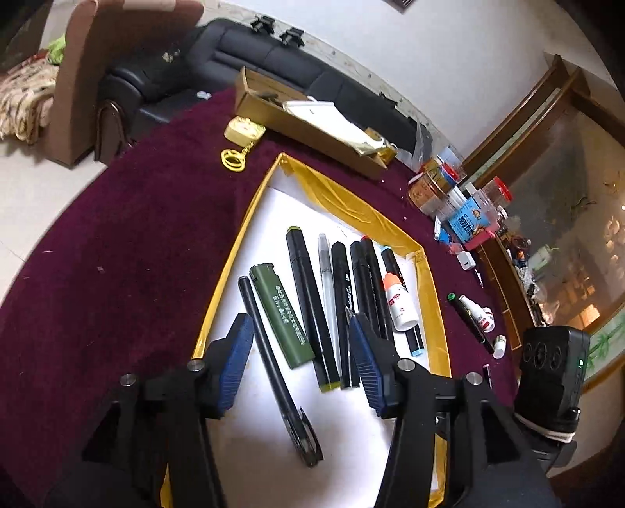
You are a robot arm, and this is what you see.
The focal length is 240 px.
required jaw opening for the olive-green rectangular lighter at column 282, row 314: 0.019 m
the olive-green rectangular lighter at column 282, row 314 measured length: 0.078 m
distance from camera to the green-capped marker at column 471, row 322: 0.359 m
the pocket clip at column 310, row 431 camera depth: 0.129 m
the pocket clip at column 310, row 431 to the green-capped marker at column 471, row 322 dist: 0.389 m
nearer of the orange cap at column 391, row 281 and the olive-green rectangular lighter at column 282, row 314: the olive-green rectangular lighter
